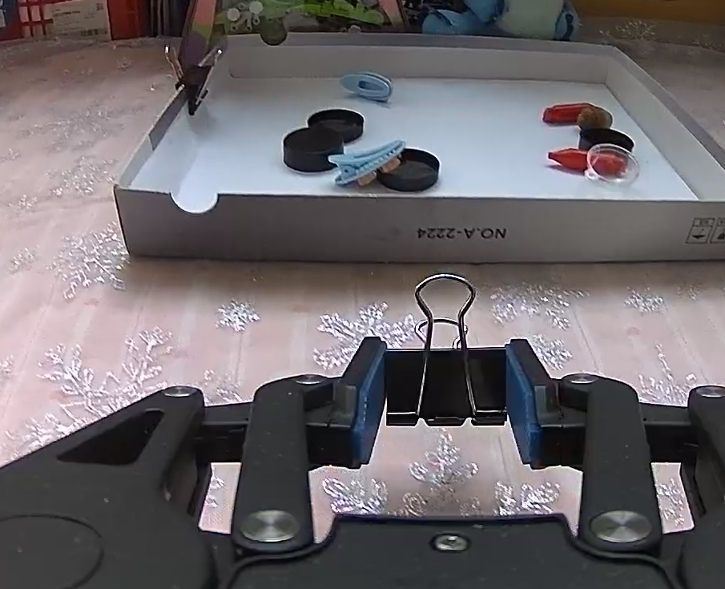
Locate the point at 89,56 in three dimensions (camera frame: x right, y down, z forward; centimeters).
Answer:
(-24.6, -19.5, 45.4)

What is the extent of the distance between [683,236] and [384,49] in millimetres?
263

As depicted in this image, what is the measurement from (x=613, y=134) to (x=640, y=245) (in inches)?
4.71

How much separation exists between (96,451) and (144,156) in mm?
213

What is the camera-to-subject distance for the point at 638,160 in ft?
1.089

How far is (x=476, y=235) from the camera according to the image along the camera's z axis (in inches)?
9.71

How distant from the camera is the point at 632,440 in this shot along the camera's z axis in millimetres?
79

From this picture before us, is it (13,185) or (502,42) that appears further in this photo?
(502,42)

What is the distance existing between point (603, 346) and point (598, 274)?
0.147ft

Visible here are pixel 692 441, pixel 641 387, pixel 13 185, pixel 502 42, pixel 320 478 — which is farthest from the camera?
pixel 502 42

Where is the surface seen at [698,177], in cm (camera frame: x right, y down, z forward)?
(19.1, -6.3, 29.9)

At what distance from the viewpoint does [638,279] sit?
25.0cm

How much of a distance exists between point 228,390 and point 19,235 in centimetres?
15.5

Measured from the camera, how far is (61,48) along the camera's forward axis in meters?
0.466

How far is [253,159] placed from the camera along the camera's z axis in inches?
12.75

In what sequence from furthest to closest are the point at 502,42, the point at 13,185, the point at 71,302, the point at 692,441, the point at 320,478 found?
the point at 502,42 → the point at 13,185 → the point at 71,302 → the point at 320,478 → the point at 692,441

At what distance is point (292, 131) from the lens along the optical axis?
0.326 meters

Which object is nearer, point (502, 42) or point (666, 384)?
point (666, 384)

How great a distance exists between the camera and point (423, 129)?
0.355m

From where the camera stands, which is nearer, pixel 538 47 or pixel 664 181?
pixel 664 181

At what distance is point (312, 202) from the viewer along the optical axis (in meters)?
0.237

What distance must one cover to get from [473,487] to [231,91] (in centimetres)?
31.8

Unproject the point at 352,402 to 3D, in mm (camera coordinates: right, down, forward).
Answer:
(-2, 19, 107)
